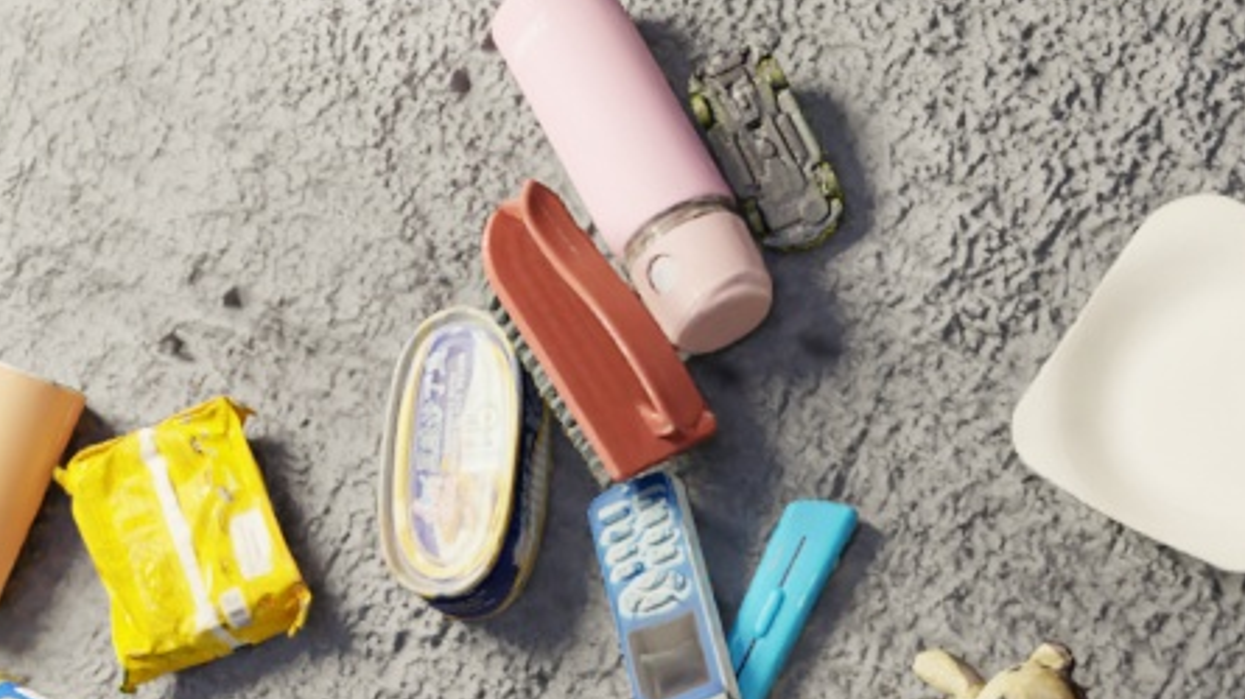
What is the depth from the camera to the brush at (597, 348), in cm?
121.6
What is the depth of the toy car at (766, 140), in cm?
126.4
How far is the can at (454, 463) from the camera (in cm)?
125.7
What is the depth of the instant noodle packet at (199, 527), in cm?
128.5
